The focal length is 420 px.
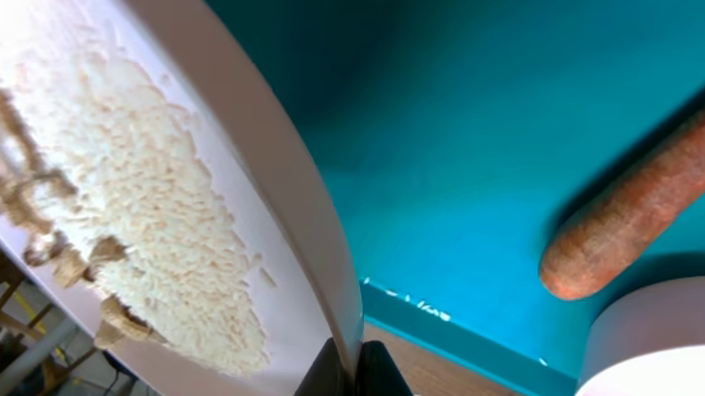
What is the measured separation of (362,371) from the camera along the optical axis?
0.080 metres

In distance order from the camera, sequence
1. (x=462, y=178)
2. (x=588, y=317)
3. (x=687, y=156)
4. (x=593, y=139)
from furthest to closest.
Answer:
(x=588, y=317) → (x=462, y=178) → (x=593, y=139) → (x=687, y=156)

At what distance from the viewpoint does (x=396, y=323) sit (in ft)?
0.793

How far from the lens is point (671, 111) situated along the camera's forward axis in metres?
0.144

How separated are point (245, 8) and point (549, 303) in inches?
7.89

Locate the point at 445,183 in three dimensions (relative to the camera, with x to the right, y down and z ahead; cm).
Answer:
(4.2, -0.7, 19.0)

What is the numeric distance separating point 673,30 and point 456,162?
0.279 ft

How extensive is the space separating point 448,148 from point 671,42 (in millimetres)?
82

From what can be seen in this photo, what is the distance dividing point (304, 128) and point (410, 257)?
0.088 metres

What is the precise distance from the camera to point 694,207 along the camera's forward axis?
0.159 metres

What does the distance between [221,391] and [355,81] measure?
0.137 m

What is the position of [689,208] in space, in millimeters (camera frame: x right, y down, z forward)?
(132, 4, 160)

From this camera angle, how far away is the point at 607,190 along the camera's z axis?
155 millimetres

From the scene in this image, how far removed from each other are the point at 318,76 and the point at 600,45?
0.107 metres

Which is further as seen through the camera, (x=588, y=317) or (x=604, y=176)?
(x=588, y=317)

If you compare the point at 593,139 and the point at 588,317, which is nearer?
the point at 593,139

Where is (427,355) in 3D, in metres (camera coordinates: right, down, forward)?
(0.050, 0.106, 0.274)

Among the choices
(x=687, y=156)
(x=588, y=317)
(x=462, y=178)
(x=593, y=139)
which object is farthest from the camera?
(x=588, y=317)

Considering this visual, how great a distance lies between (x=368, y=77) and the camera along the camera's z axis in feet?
0.572

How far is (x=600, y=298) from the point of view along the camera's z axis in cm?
19.6

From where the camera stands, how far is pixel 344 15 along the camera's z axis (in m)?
0.164

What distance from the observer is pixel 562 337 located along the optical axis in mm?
220

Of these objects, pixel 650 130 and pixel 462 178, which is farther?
pixel 462 178
